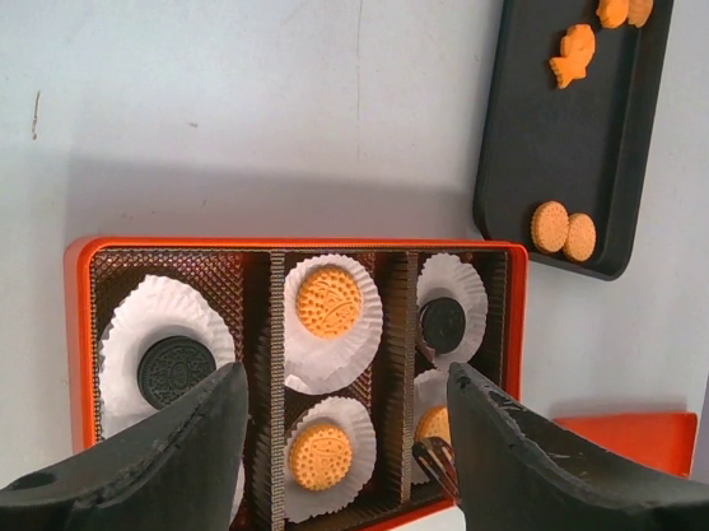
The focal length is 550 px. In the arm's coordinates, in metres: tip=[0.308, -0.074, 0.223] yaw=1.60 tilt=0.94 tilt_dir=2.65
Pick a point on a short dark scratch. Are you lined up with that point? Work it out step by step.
Short dark scratch: at (36, 115)
Going straight down, the gripper lands at: (151, 310)
Offset right in the picture ≈ -0.052 m
Offset up in the picture ≈ 0.105 m
Picture right, in the arm's axes = (cos(yaw), sin(yaw)) = (cos(1.60), sin(1.60)) = (-0.029, 1.000)
Picture up, in the arm's axes = (-sin(yaw), cos(yaw)) = (-1.000, -0.029)
Move = offset right × picture right + offset up × picture up = -0.052 × (-0.029, 1.000) + 0.105 × (-1.000, -0.029) = (-0.103, -0.055) m
Target = tip + move = (0.308, -0.074) + (-0.103, -0.055) = (0.205, -0.129) m
Distance to move = √((-0.103)² + (-0.055)²) = 0.117 m
Lined up (within 0.02 m)? 0.117 ≥ 0.02, so no
